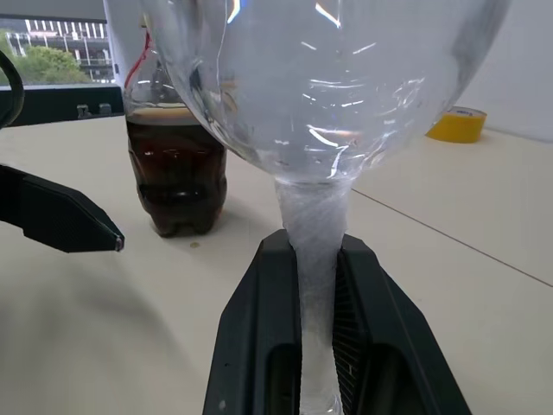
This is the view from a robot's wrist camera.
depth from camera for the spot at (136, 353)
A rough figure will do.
That's 18 cm.

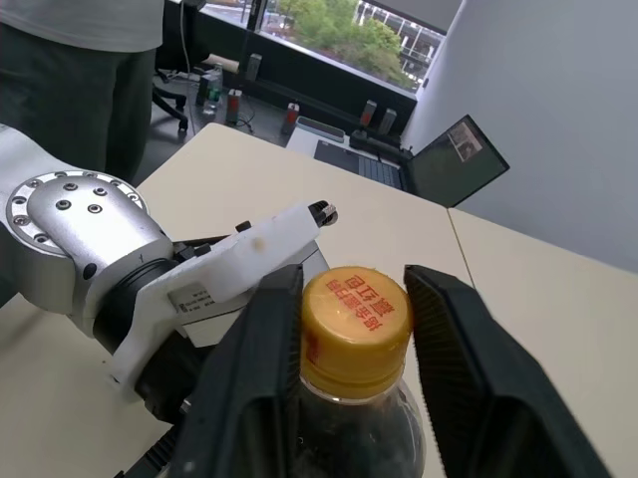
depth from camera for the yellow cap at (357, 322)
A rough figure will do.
That's 9 cm.

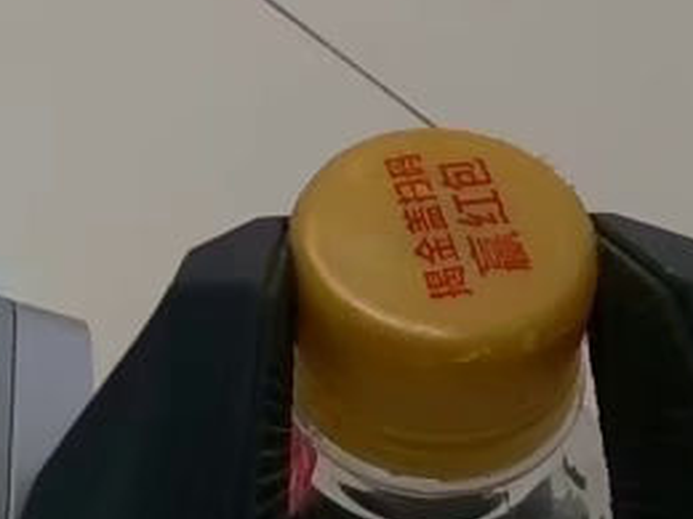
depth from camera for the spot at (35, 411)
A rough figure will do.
That's 12 cm.

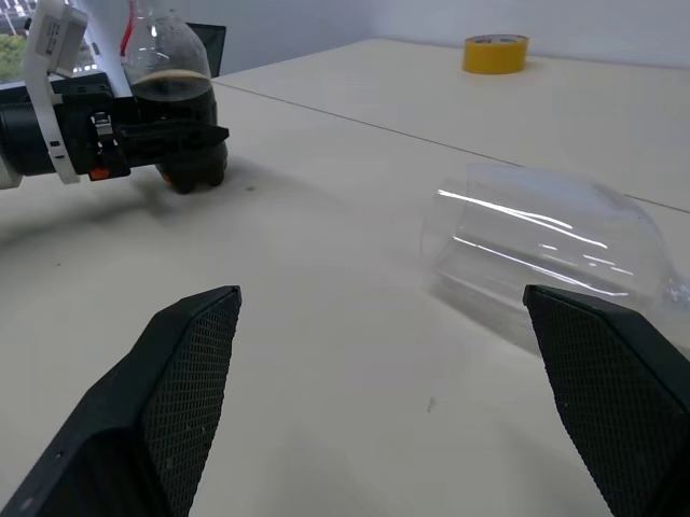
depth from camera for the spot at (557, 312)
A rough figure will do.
That's 9 cm.

